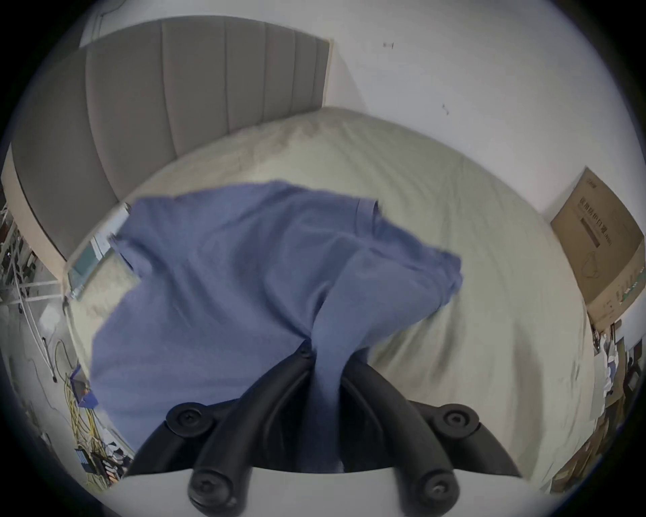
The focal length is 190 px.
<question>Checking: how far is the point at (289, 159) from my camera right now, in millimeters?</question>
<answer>312 mm.</answer>
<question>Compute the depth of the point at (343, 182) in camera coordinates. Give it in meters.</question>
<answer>0.281 m.</answer>
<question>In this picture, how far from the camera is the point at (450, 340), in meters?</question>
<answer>0.154 m.</answer>
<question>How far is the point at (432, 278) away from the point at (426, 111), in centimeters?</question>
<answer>92.6 cm.</answer>
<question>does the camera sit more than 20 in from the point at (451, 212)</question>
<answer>No.</answer>
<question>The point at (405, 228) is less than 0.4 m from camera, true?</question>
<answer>Yes.</answer>
